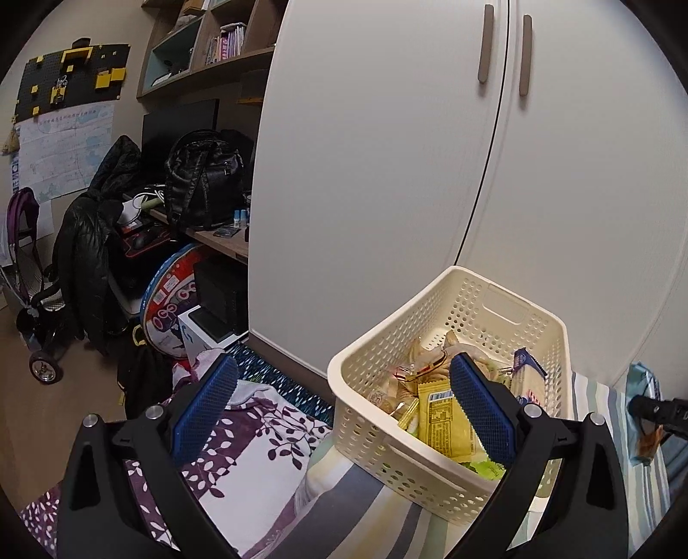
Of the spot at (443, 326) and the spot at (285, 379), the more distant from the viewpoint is the spot at (285, 379).
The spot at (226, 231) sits 752mm from the camera.
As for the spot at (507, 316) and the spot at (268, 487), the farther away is the spot at (268, 487).
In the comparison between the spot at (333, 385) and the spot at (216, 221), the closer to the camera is the spot at (333, 385).
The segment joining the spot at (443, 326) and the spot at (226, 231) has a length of 667mm.
